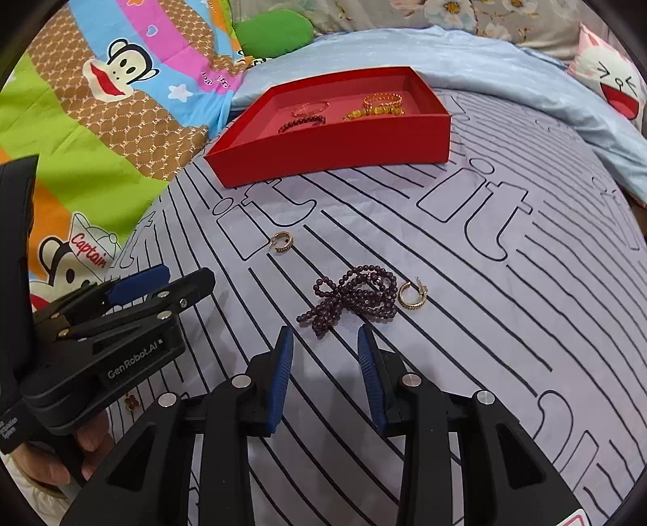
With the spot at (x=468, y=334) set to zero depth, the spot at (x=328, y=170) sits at 10.6 cm.
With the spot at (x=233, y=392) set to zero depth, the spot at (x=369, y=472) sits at 2.5 cm.
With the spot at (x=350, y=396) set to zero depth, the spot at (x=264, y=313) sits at 4.1 cm.
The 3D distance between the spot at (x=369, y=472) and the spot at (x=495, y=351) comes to 9.4 cm.
